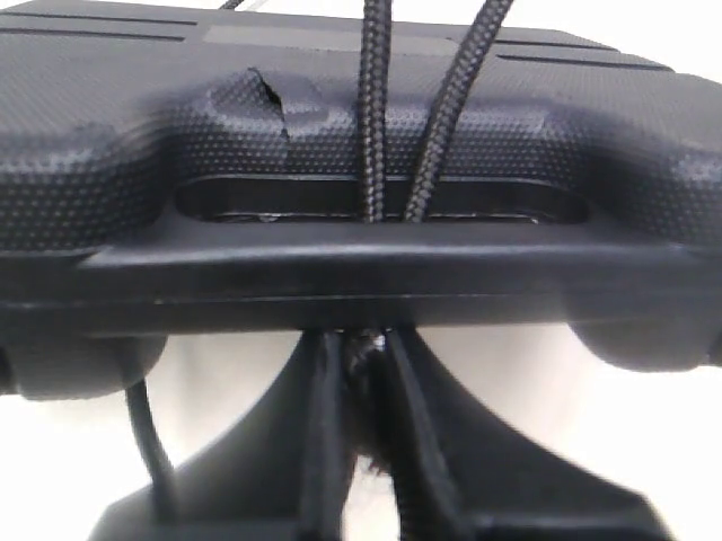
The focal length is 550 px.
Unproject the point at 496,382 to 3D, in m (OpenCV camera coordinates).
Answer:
(0.067, 0.067, 0.272)

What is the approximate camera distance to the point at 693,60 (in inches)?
14.39

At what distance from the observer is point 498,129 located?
11.0 centimetres

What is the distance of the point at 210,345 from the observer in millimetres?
264

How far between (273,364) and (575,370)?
0.149 meters

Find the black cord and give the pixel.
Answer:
(373,123)

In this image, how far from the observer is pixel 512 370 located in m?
0.275

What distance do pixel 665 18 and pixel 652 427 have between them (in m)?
0.269

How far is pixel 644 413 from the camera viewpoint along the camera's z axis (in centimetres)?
27.4

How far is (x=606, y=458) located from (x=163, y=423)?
20.6cm

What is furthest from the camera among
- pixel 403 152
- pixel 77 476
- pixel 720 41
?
pixel 720 41

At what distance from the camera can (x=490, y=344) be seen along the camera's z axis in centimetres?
27.9

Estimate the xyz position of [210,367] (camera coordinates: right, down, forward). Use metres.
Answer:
(-0.069, 0.057, 0.260)

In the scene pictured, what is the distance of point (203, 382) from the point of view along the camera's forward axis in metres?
0.257

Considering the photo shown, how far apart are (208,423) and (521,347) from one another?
0.508 feet

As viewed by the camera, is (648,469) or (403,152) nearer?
(403,152)

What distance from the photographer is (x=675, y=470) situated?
26.6 centimetres

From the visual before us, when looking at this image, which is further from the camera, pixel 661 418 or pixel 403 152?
pixel 661 418
